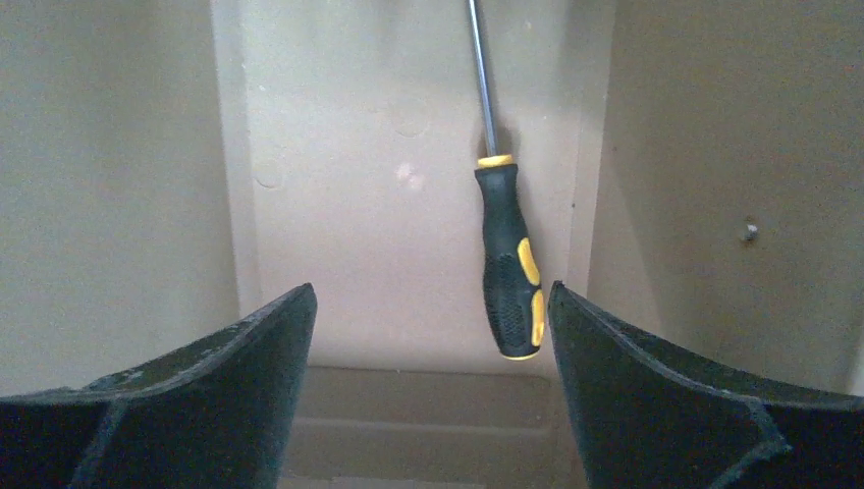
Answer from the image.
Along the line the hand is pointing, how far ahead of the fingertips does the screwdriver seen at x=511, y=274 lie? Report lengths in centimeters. 4.2
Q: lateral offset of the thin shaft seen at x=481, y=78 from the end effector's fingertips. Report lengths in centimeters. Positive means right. 2.4
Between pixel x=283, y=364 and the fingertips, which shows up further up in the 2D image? the fingertips
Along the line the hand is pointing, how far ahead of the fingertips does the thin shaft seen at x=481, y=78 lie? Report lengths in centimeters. 11.7
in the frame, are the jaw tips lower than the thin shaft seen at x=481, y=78 yes
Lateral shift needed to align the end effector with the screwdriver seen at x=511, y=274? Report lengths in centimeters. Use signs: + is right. 3.9
